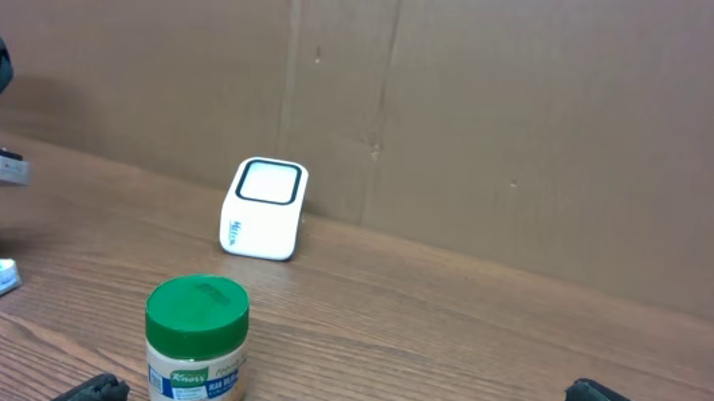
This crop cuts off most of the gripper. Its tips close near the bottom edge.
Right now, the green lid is 20.1 centimeters from the gripper tips.
